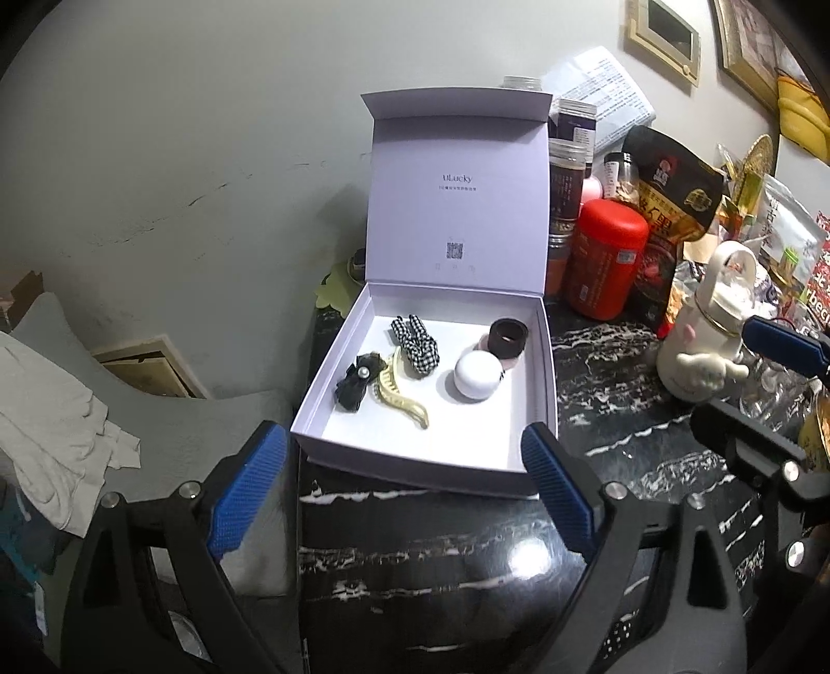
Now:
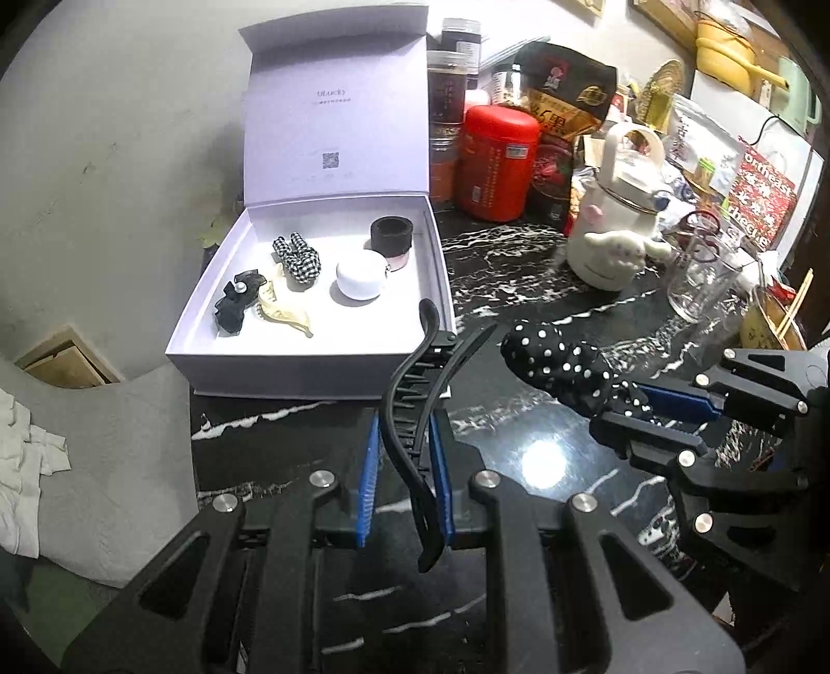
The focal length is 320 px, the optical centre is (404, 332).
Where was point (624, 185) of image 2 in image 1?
[718, 310]
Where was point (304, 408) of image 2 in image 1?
[413, 493]
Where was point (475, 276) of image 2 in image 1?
[576, 381]
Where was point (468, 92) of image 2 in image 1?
[584, 184]
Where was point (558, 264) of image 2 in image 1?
[649, 370]
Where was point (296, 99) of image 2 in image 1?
[421, 179]
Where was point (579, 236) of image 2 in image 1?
[671, 350]
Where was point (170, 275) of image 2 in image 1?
[274, 316]
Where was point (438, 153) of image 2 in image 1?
[553, 250]
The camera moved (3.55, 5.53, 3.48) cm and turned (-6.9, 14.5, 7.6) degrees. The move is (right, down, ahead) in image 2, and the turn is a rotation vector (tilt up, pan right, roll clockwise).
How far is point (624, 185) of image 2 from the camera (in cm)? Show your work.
In image 1: (718, 310)
Lens distortion: too large to triangulate
Depth by eye ≈ 23.4 cm
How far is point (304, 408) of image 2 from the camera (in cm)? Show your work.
In image 1: (413, 493)
Lens distortion: too large to triangulate
Depth by eye ≈ 23.7 cm
